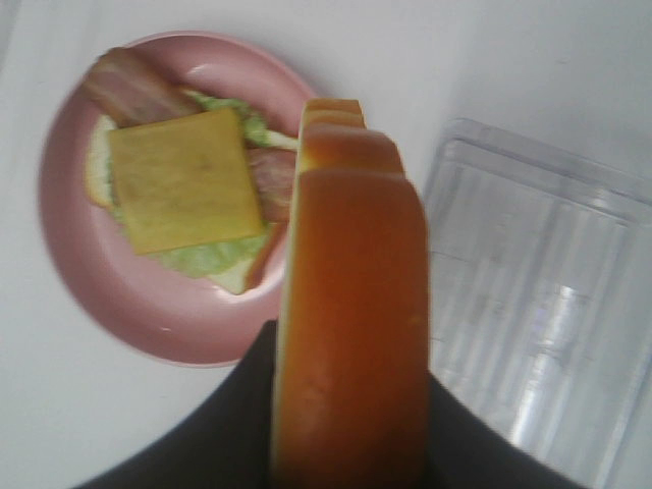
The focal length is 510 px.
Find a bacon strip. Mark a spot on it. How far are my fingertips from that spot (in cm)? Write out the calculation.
Where the fingertips would meet: pixel (327, 358), depth ~ 12.0 cm
Bacon strip: pixel (137, 97), depth ~ 31.6 cm
Forward = object depth - fingertip depth = 31.6 - 12.0 = 19.6 cm
Right of the fingertips ~ -11.7 cm
Down from the fingertips ~ -11.1 cm
Distance = sqrt(forward**2 + right**2 + down**2) = sqrt(19.6**2 + (-11.7)**2 + (-11.1)**2) = 25.4 cm
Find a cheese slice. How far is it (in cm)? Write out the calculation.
Location: (181, 177)
Opposite edges: (117, 195), (249, 170)
Size in pixels = sqrt((249 - 117)**2 + (195 - 170)**2) = 134 px
Actual size ~ 8.5 cm
Distance from the camera = focal length * actual size / size in pixels = 510 * 8.5 / 134 = 32.4 cm
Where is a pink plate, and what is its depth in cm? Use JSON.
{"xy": [177, 318], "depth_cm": 34.1}
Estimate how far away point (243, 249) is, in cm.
31.1
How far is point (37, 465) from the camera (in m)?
0.367
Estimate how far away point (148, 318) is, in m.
0.340
